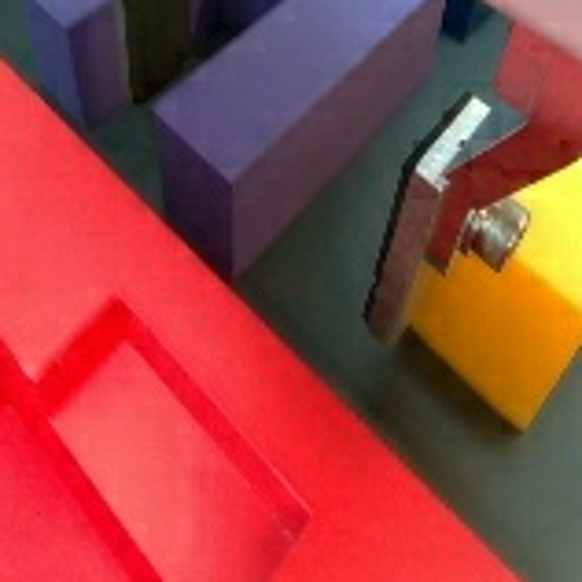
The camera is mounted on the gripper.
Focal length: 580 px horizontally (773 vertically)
In this photo, does the surface at [307, 12] lie less than 9.1 cm from the point the shot was taken from?
Answer: no
Quick one: depth of the surface at [226, 348], in cm?
Answer: approximately 8.9 cm
In this picture, how far from the camera is the surface at [156, 314], in cm?
Answer: approximately 9.1 cm
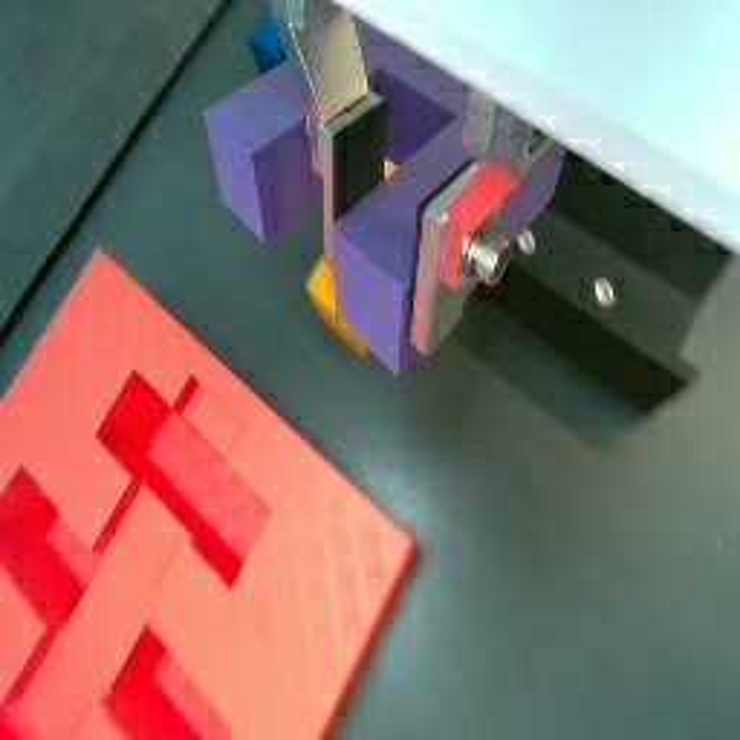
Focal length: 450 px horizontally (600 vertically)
In this photo, does the surface at [692, 692] lie less than 50 cm from the point the shot was taken from?
Answer: yes
Quick one: depth of the surface at [620, 680], in cm?
Answer: approximately 22.7 cm
In this picture, how far from the camera is the surface at [189, 712], in cm?
Answer: approximately 23.7 cm
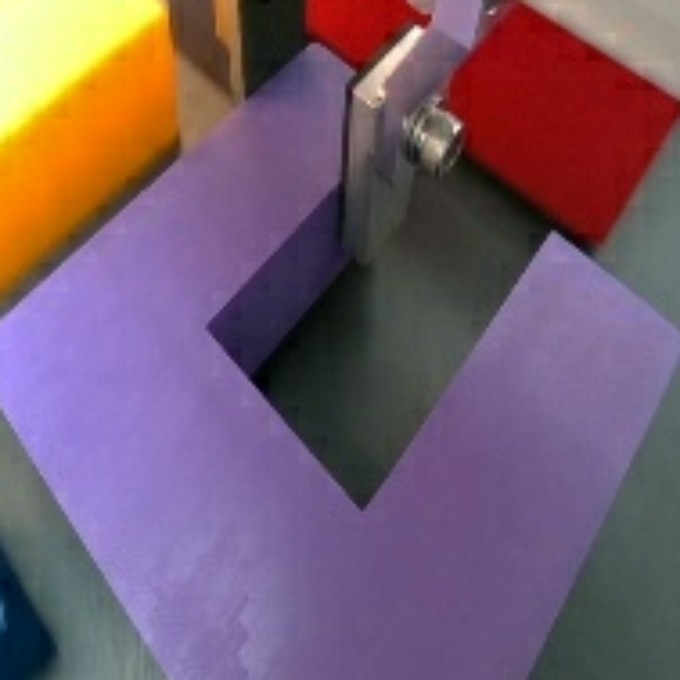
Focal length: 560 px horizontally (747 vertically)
In this photo, does the surface at [545, 282] lie less than 7.4 cm from the point the shot was taken from?
Answer: no
Quick one: depth of the surface at [530, 419], in cm?
Answer: approximately 11.7 cm
In this picture, how far from the camera is the surface at [660, 329], in cm?
Answer: approximately 12.9 cm
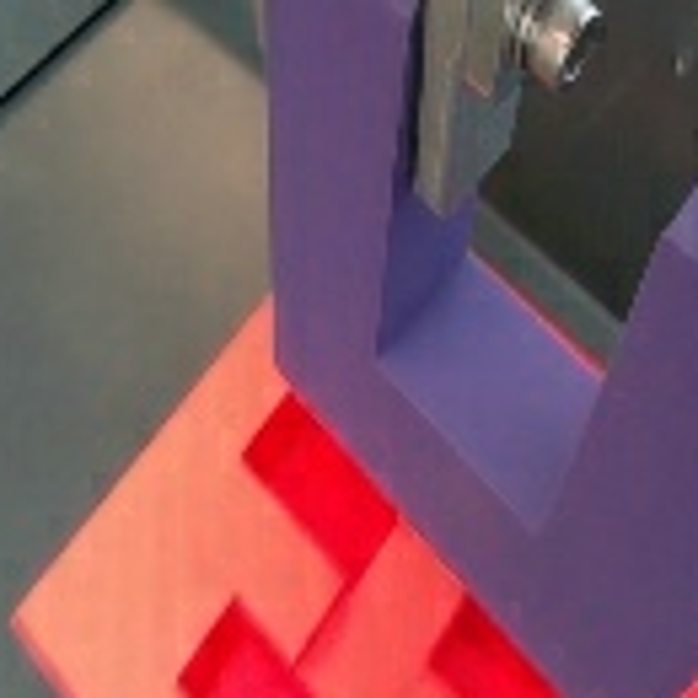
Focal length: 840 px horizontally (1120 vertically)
In this photo, does the surface at [303, 550] lie less than 22 cm from the point the shot was taken from?
Answer: no
Quick one: depth of the surface at [646, 169], in cm?
Answer: approximately 41.2 cm
In this picture, how far from the camera is the surface at [566, 174], in cm?
Answer: approximately 44.2 cm
